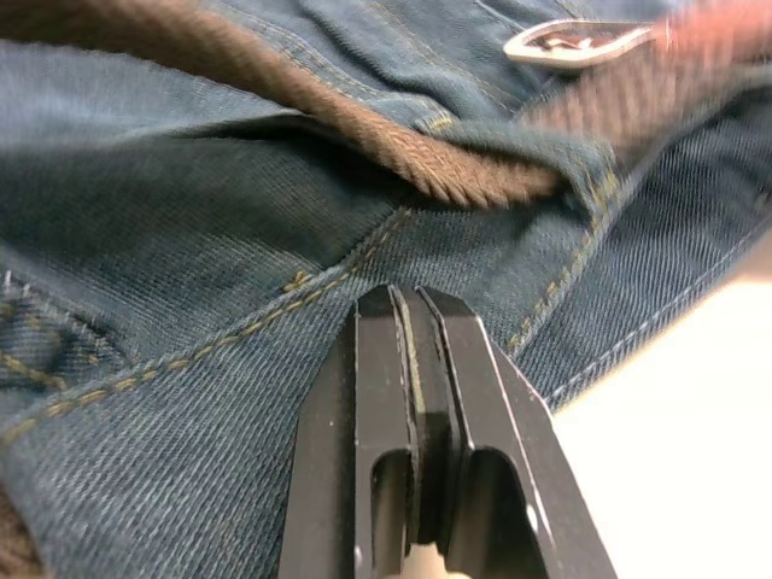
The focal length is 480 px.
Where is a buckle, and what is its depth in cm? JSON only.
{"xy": [568, 42], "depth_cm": 15.1}
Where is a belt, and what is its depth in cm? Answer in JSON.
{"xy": [460, 181], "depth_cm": 10.9}
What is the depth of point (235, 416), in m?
0.08
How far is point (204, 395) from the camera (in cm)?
8.4
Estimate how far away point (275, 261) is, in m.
0.10
